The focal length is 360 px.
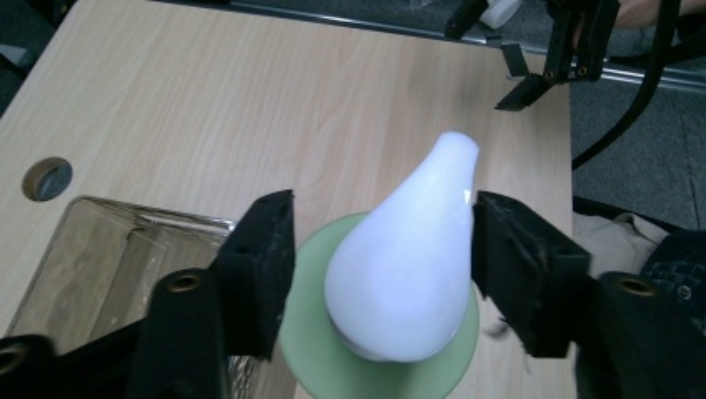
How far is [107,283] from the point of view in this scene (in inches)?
12.53

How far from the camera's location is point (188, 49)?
41.8cm

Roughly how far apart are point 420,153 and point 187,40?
304 millimetres

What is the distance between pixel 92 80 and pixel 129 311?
0.876ft

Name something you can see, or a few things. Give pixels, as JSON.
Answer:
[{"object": "clear glass box", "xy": [100, 250]}]

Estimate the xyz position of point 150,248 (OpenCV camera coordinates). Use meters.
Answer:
(-0.187, 0.045, 0.333)

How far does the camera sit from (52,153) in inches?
14.63

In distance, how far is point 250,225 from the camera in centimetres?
8.1

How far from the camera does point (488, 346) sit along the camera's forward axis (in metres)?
0.302

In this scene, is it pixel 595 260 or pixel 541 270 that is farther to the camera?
pixel 595 260

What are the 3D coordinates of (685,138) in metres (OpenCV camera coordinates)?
(1.013, -0.187, 1.094)

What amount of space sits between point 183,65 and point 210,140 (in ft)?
0.351

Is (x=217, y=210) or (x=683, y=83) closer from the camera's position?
(x=217, y=210)

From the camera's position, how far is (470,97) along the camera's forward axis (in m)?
0.394

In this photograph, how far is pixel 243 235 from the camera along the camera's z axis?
0.077 m

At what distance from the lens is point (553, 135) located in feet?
1.240

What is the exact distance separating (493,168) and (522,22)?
1.045 meters
